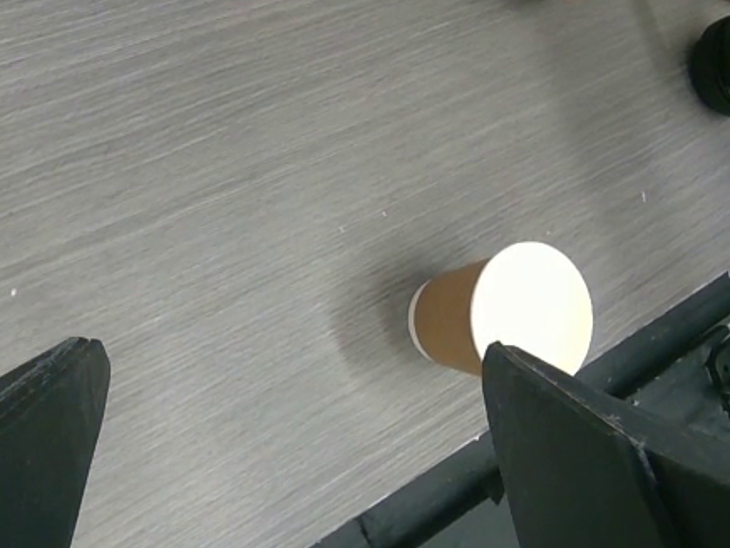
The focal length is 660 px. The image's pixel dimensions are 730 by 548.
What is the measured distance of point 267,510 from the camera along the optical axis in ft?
1.311

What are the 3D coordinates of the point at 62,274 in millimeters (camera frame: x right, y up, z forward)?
(-170, 0, 355)

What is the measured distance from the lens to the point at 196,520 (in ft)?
1.245

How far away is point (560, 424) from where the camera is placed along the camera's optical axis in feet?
0.360

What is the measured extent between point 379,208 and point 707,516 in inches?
15.28

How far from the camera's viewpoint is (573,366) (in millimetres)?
399

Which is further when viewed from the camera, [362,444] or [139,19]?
[362,444]

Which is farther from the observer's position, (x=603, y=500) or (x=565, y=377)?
(x=565, y=377)

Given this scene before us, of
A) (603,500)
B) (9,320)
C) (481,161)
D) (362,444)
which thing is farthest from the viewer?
(481,161)

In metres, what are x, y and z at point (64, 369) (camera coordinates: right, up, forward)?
(-0.057, -0.018, 0.119)

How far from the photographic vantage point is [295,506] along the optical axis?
1.340 ft

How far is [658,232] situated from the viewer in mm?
577

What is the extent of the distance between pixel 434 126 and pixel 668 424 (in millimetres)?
402

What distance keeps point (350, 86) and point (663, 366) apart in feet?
1.160

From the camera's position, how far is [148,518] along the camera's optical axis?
0.367m

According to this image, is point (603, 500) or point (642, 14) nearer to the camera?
point (603, 500)

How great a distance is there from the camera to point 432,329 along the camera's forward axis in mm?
420

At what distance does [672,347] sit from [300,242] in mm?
357

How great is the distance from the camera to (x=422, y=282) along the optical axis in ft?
1.525

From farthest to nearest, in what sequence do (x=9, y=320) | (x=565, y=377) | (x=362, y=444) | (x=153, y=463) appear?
(x=362, y=444) > (x=153, y=463) > (x=9, y=320) > (x=565, y=377)

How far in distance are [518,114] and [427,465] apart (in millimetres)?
270

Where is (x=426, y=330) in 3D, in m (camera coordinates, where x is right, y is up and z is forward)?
(0.039, -0.037, 0.433)

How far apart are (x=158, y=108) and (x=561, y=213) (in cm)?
31.6
